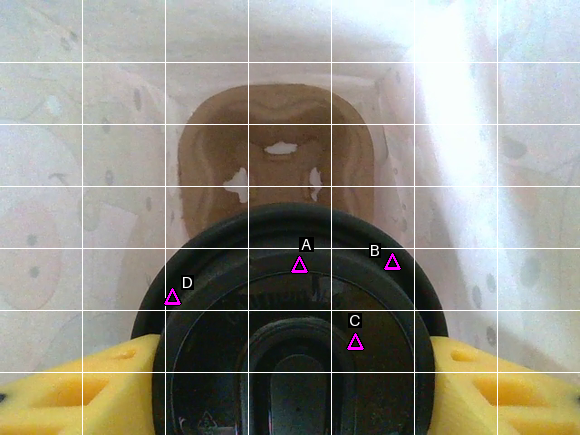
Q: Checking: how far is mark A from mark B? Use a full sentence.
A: Mark B lies at a distance from mark A of about 3.1cm.
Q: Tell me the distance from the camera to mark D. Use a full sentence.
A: From the look of it, mark D is 9.4cm from the camera.
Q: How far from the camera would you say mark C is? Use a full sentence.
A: The scene depth at mark C is 8.3cm.
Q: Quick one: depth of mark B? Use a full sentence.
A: The distance from the camera to mark B is 9.7cm.
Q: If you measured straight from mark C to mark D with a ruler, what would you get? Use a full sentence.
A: Mark C and mark D are 4.8cm apart.
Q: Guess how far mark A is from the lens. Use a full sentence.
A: Relative to the camera, mark A sits at a depth of 8.1cm.
